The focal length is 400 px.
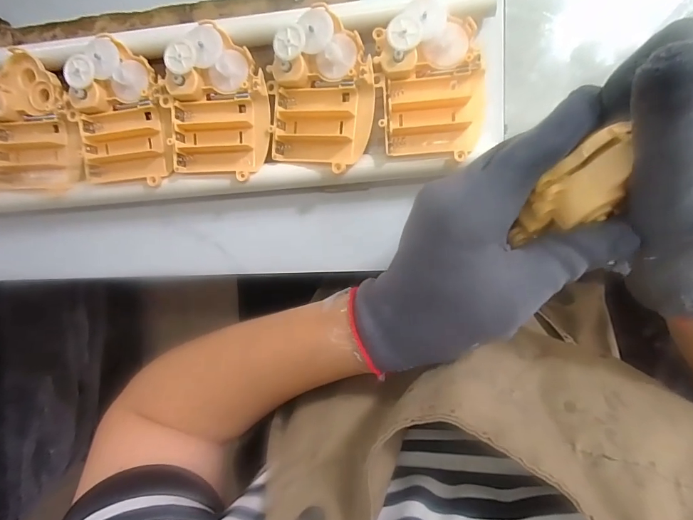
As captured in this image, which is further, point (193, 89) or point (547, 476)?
point (193, 89)

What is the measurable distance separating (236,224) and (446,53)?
0.19 m

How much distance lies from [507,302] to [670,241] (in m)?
0.07

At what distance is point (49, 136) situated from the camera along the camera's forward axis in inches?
11.50

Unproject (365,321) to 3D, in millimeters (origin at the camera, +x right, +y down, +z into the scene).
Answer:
(9, 32, 208)

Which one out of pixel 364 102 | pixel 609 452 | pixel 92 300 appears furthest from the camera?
pixel 92 300

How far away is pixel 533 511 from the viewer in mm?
190

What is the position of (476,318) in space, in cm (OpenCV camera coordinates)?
(5.5, 2.5, 17.6)

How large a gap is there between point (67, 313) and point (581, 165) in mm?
936

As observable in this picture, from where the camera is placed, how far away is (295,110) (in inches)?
11.20

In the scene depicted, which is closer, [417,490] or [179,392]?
[417,490]

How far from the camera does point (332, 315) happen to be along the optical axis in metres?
0.22

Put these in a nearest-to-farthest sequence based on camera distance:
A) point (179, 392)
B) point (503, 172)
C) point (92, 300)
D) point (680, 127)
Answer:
point (680, 127) < point (503, 172) < point (179, 392) < point (92, 300)

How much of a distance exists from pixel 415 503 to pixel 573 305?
11.45 inches

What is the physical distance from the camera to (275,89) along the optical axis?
0.922 ft

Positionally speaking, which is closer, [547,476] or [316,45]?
[547,476]

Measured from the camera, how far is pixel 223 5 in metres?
0.30

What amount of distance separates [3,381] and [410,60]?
0.85 meters

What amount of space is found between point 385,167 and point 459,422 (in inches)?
7.13

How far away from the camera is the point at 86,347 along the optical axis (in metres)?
0.85

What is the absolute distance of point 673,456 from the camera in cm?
18.9

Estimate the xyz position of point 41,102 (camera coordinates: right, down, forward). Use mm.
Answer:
(-231, -119, 286)

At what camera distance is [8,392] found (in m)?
0.69
